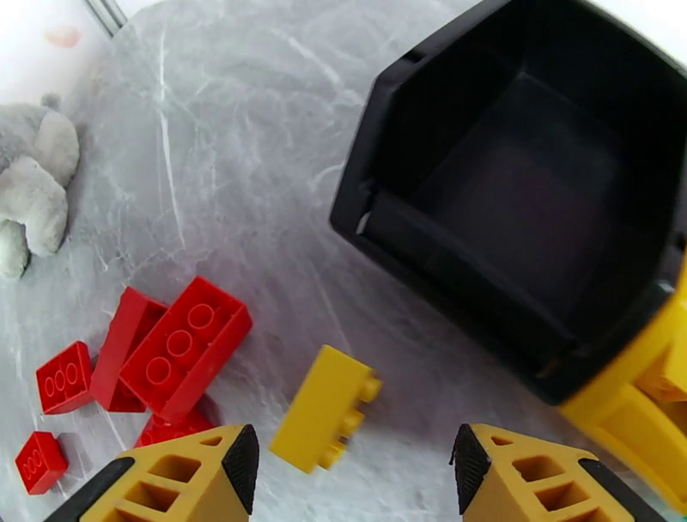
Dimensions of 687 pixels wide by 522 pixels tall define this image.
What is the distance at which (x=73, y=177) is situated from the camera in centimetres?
24.1

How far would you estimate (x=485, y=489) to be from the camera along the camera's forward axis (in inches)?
2.68

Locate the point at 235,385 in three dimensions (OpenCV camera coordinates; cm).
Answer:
(-5.7, 5.9, 16.3)

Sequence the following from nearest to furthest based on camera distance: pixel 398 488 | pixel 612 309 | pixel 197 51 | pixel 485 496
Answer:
1. pixel 485 496
2. pixel 612 309
3. pixel 398 488
4. pixel 197 51

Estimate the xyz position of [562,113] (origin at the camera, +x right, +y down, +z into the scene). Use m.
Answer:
(0.131, -0.093, 0.182)

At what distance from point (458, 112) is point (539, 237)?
7.2 centimetres

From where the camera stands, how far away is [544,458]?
67 millimetres

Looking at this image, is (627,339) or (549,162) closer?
(627,339)

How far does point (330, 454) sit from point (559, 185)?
0.17 metres

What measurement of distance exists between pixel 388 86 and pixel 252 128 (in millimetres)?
130

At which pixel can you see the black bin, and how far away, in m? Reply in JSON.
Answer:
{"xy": [524, 198], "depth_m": 0.168}

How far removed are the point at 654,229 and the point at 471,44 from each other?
0.10m

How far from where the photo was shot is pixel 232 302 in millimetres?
154

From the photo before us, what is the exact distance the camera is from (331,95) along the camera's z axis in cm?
21.2

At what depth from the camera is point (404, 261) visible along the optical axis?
5.37 inches

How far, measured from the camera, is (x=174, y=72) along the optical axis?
25.6 cm

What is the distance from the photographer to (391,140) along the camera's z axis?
127 mm

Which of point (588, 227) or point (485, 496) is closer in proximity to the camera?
point (485, 496)
